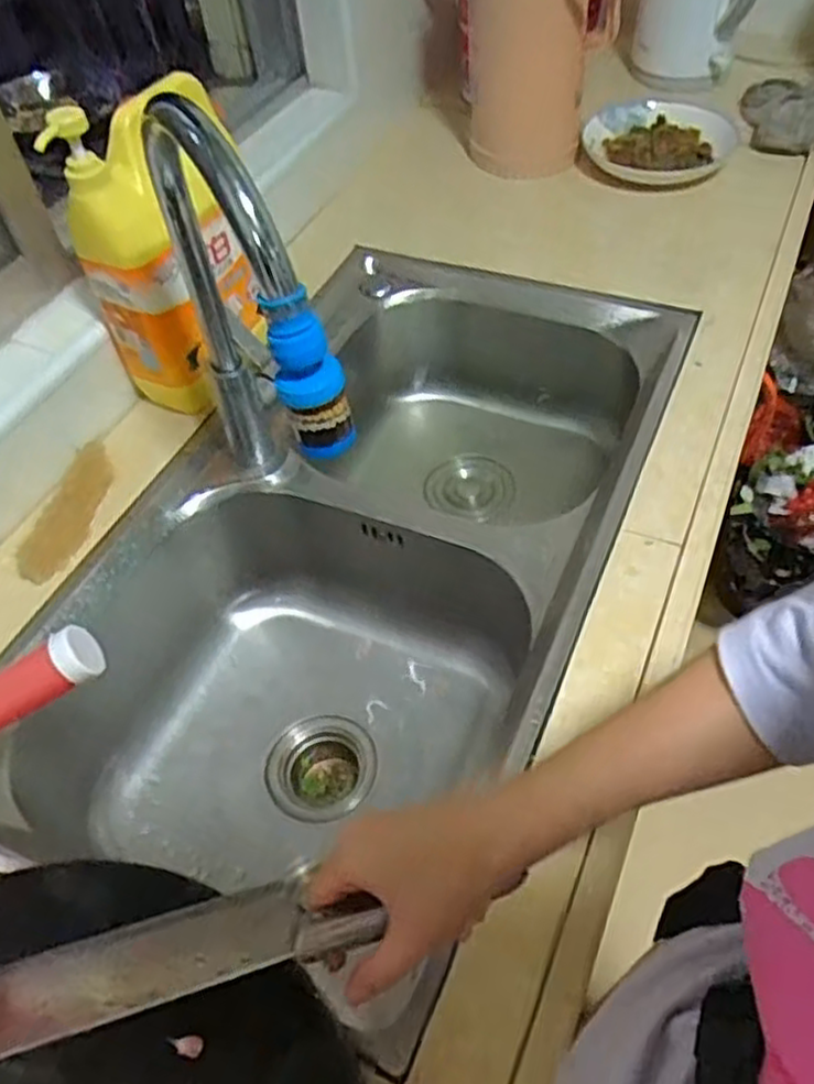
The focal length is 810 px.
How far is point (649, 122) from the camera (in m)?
1.062
